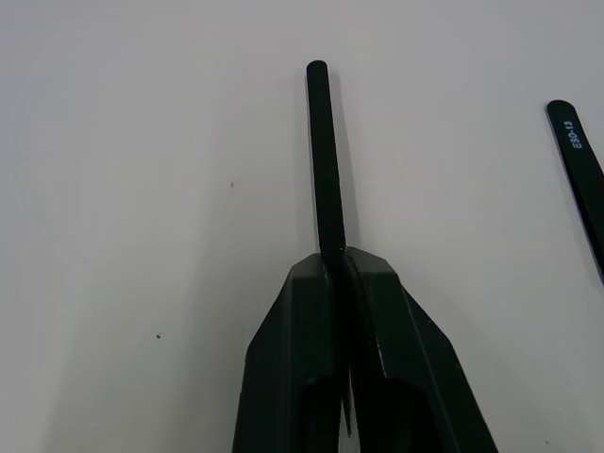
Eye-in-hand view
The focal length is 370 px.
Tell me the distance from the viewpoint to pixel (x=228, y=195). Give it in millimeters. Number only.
113
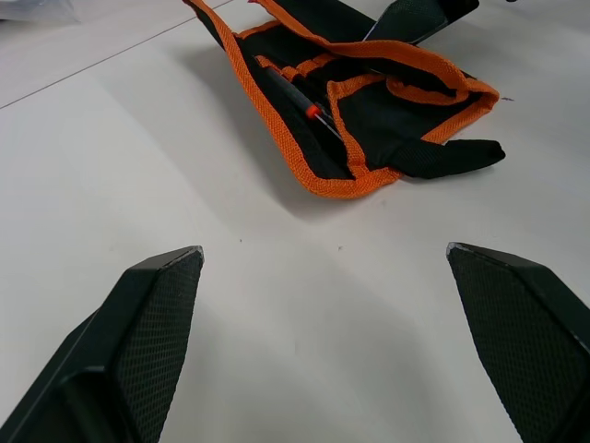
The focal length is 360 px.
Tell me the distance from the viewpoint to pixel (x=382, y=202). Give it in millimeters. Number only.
177
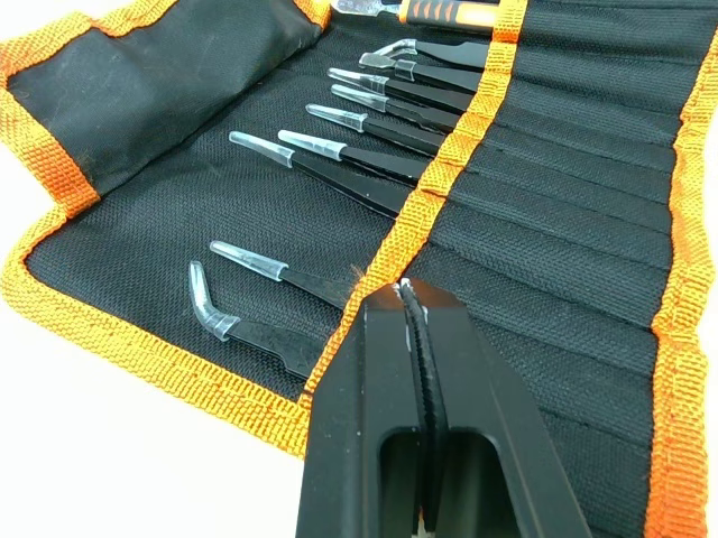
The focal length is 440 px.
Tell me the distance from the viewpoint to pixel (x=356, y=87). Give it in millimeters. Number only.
166
